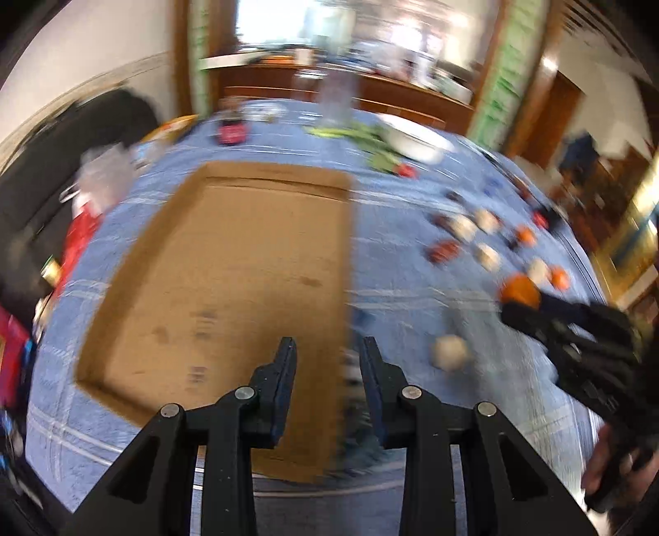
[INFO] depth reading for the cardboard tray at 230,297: 211 mm.
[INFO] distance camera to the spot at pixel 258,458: 139 mm.
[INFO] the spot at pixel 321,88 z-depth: 386 mm.
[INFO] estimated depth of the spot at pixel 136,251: 195 mm.
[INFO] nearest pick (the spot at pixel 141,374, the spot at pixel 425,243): The spot at pixel 141,374.
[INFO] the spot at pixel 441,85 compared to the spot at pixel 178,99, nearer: The spot at pixel 441,85.
